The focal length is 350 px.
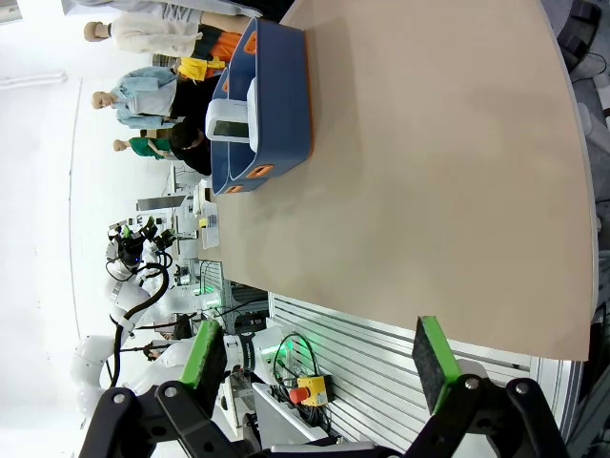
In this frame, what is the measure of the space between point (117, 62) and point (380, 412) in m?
5.58

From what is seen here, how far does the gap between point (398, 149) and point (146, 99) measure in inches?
108.09

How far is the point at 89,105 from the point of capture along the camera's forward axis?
169.01 inches

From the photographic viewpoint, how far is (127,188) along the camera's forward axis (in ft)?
14.91

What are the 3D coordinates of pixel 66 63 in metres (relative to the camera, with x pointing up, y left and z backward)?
(2.583, 3.590, -3.812)

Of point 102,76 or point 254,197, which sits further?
point 102,76

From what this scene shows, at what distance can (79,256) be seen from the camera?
13.722 feet

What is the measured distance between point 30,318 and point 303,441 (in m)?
4.94

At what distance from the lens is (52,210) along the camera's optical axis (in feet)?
13.21

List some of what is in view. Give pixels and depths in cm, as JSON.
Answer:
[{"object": "clock", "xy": [232, 121], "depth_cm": 59.0}, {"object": "basket", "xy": [275, 114], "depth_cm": 50.8}]

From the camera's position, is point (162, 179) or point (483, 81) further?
point (162, 179)

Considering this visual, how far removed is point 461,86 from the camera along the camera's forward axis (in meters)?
0.27

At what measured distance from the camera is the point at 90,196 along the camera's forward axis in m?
4.30

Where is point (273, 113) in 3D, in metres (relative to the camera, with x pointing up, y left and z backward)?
(0.188, 0.050, -0.505)

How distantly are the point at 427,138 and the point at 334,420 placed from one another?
2.465 ft

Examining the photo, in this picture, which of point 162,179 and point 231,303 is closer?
point 231,303

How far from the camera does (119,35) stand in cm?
176.2

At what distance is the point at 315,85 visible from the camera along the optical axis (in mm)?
523
